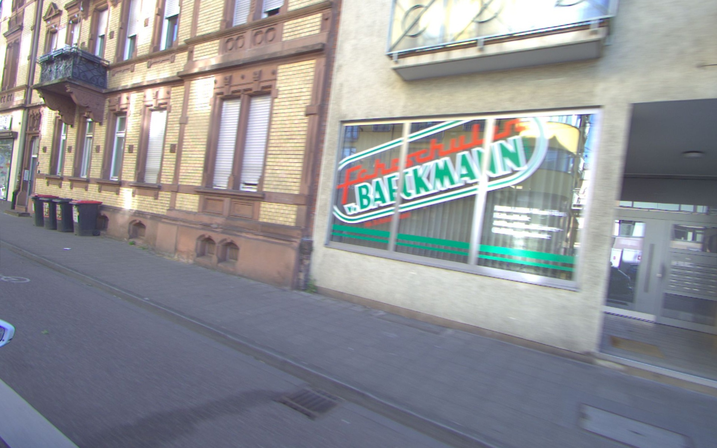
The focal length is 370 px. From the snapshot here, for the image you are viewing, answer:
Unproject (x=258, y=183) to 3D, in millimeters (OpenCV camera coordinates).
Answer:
(-2186, -1047, 7905)

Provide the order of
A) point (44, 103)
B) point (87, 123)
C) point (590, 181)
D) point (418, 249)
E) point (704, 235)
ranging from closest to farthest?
point (590, 181) < point (418, 249) < point (704, 235) < point (87, 123) < point (44, 103)

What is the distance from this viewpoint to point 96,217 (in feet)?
38.9

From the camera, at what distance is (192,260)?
8776 mm

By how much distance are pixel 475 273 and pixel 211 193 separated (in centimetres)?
629

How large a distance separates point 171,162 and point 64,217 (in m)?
4.93

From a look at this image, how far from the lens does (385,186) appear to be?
21.5 feet

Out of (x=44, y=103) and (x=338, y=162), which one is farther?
(x=44, y=103)

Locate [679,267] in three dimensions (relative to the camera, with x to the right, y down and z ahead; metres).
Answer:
(6.57, 0.67, 7.58)

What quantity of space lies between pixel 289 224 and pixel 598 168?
17.1ft

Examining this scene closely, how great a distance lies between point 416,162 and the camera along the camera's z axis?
656 cm

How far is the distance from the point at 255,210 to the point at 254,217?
6.0 inches

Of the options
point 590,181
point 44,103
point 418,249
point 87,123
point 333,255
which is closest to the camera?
point 590,181

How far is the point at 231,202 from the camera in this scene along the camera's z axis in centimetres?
835

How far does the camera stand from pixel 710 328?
727cm

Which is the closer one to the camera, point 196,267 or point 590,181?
point 590,181

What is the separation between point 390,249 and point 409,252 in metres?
0.41

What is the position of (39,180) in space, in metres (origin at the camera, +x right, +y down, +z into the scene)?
(-13.16, -2.09, 15.12)

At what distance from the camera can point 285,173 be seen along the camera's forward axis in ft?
24.6

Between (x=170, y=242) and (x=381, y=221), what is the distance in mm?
5876

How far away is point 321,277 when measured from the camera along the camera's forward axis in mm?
7044

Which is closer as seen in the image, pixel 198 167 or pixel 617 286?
pixel 617 286

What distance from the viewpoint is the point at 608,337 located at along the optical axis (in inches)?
222
